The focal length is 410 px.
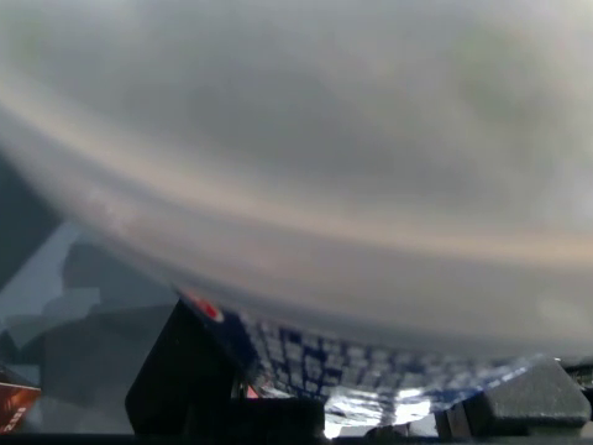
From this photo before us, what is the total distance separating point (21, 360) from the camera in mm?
182

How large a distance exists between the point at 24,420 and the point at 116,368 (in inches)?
1.58

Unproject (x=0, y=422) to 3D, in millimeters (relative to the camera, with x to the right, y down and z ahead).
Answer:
(-114, 77, 153)

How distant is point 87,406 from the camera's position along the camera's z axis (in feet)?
0.592

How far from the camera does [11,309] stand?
0.190 meters

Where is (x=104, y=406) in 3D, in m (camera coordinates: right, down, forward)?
(-0.088, 0.084, 0.182)

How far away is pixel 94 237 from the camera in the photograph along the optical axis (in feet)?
0.675

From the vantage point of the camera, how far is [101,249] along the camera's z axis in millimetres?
211

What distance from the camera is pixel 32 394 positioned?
17.2 cm

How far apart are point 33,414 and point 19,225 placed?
9.4cm

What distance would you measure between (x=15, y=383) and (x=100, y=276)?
0.199 feet

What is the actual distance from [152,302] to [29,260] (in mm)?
65

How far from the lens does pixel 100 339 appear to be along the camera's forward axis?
0.194 m

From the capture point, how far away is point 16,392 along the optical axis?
0.160 meters

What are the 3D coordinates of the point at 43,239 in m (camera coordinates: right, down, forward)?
(-0.131, 0.009, 0.208)

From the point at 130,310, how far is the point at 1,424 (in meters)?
0.066

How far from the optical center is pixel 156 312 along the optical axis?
20.6cm
